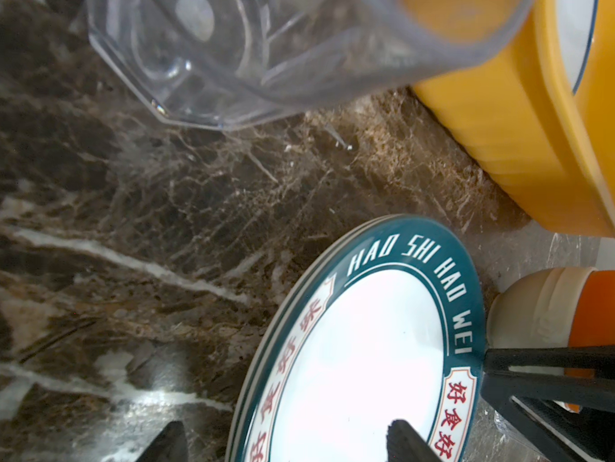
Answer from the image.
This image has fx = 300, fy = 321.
Would the test x > width / 2 evaluate to true for the yellow bin at (x=564, y=149)?
yes
If I poke the marble at (x=89, y=248) on its right side, will it slide toward the centre of the photo?
no
